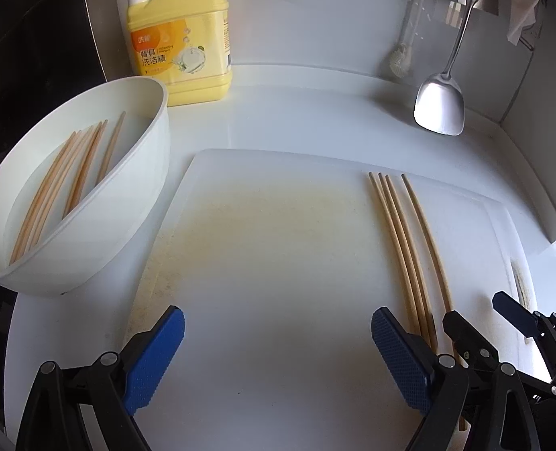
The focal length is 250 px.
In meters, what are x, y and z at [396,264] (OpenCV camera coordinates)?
(0.090, 0.029, 0.171)

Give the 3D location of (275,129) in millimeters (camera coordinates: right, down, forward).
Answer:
(-3, -116, 282)

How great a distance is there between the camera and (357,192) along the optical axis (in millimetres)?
212

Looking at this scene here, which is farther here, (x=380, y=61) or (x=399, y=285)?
(x=380, y=61)

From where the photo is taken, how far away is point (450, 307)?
0.487ft

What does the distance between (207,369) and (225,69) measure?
350mm

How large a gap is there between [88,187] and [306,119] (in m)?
0.27

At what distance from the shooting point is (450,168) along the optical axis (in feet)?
0.87

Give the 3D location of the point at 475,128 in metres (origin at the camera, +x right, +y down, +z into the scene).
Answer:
(0.401, -0.208, 0.356)

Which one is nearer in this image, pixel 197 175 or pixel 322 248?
pixel 322 248

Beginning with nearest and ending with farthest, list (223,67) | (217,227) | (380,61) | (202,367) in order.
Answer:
(202,367), (217,227), (223,67), (380,61)

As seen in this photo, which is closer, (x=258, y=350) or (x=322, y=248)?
(x=258, y=350)

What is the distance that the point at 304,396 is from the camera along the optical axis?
120 millimetres

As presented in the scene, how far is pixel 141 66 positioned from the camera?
0.841 feet

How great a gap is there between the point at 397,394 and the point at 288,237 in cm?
13.7

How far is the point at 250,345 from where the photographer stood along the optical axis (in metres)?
0.14

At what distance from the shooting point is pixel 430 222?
19.7 centimetres

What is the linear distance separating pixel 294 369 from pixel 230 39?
0.43m

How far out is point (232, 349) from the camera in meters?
0.14

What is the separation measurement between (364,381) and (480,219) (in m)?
0.22

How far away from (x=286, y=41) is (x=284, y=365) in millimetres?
413

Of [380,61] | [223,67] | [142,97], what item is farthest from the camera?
[380,61]

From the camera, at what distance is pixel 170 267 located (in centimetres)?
16.6
